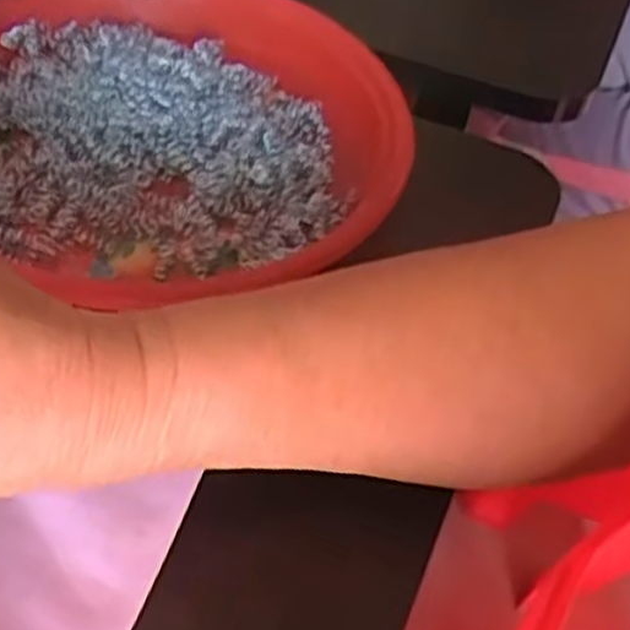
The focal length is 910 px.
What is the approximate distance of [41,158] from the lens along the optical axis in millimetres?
401

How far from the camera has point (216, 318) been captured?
0.256m

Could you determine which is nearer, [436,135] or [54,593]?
[54,593]

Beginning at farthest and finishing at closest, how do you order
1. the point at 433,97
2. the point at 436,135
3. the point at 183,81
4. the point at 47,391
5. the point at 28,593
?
the point at 433,97
the point at 436,135
the point at 183,81
the point at 28,593
the point at 47,391

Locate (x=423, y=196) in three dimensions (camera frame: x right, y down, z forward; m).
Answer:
(0.058, -0.064, 0.512)

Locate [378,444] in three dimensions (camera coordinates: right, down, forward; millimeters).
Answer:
(18, 39, 276)

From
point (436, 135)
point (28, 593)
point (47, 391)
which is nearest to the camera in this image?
point (47, 391)

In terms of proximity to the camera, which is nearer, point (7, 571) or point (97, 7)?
point (7, 571)

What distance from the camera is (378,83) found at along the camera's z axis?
1.462ft

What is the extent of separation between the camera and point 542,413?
290 mm

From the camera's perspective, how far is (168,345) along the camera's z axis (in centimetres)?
24.1

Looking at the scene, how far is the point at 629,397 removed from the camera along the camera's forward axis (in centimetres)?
30.1

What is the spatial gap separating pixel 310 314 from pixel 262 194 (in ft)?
0.482

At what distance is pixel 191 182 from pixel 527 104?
0.665 feet

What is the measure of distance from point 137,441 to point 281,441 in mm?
46

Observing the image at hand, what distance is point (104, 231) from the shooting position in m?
0.386

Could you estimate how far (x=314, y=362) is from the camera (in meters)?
0.256

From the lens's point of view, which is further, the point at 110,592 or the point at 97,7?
the point at 97,7

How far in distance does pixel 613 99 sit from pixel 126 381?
2.542 feet

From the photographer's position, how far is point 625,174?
33.81 inches

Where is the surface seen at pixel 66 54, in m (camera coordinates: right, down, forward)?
(-0.127, -0.132, 0.457)

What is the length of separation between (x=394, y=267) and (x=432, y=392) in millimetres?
49

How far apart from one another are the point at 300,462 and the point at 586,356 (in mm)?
97
